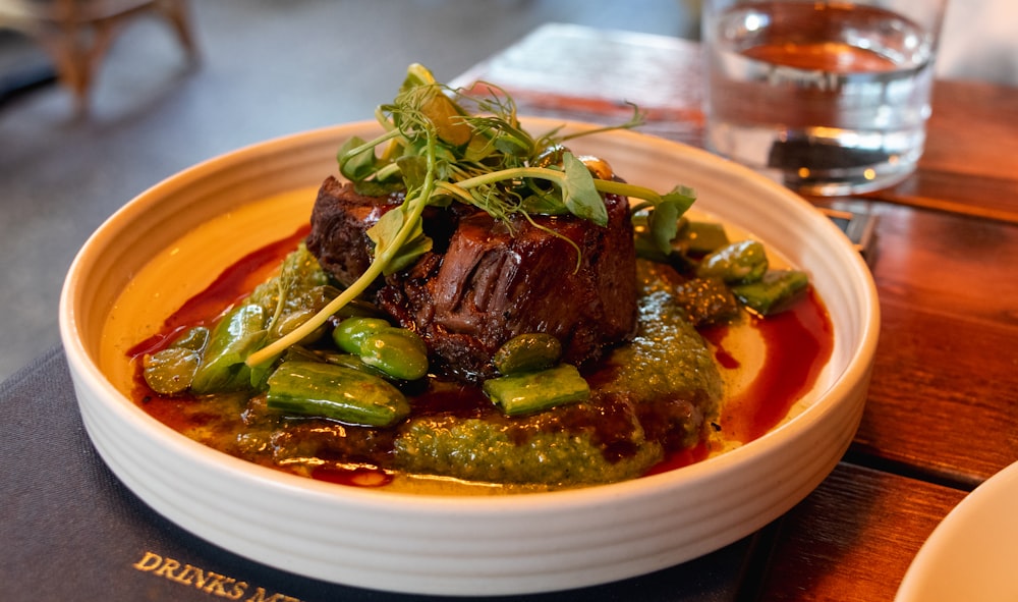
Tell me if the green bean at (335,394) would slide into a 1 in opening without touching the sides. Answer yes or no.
yes
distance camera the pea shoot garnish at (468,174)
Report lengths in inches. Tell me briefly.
Approximately 14.3 in.
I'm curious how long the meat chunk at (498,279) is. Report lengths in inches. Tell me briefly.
Somewhere around 3.5 in.
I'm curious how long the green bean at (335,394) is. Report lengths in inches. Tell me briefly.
It's about 1.4 in long.
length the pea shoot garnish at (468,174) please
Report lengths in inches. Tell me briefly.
Probably 5.0 in.
